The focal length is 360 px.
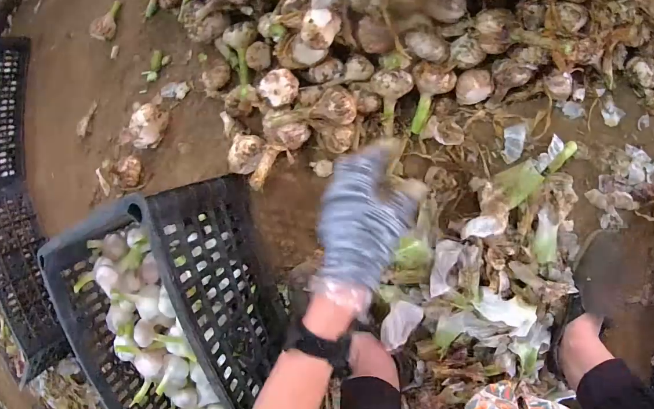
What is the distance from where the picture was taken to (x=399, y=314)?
465mm

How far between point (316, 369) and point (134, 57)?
2.133ft

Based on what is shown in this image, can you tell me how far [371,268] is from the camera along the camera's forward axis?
0.968ft

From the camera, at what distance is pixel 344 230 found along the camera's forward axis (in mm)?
305

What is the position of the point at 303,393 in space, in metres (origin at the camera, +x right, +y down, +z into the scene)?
(-0.029, 0.169, 0.294)

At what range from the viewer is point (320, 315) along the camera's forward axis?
298mm

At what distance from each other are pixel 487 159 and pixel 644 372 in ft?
1.658

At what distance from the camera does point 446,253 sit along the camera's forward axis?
0.449 meters

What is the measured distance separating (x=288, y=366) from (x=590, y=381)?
0.372 meters

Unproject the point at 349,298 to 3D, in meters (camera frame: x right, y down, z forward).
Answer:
(0.017, 0.078, 0.290)

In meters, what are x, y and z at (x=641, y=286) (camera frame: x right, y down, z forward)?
(0.500, 0.122, 0.396)

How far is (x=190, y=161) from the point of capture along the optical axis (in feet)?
1.871

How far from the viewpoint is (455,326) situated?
468mm

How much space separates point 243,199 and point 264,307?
0.167 meters

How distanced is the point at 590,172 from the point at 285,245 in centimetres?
47.5

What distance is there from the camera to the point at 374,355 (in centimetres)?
45.5

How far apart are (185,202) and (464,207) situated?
1.205ft

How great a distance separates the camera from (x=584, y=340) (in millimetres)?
356
